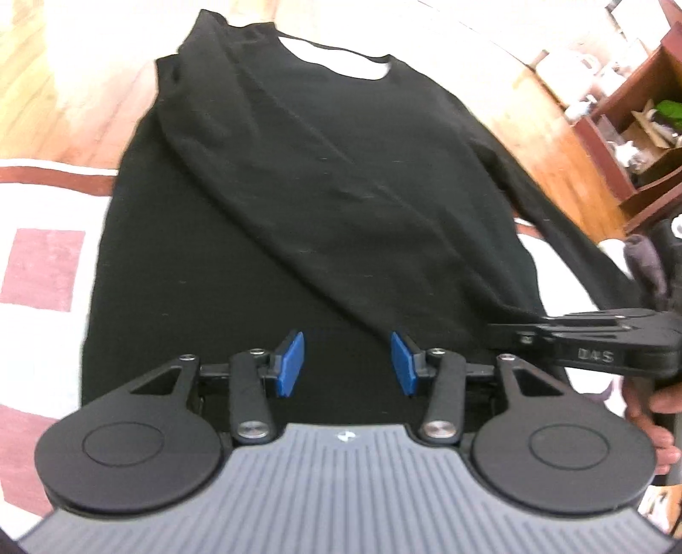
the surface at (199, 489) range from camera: 4.1 cm
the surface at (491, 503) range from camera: 3.8 cm
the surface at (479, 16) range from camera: 85.0 cm
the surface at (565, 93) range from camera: 96.7 cm
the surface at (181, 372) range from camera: 8.1 cm
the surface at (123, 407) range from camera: 5.8 cm
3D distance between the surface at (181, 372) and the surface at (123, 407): 2.4 cm
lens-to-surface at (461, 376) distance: 8.8 cm
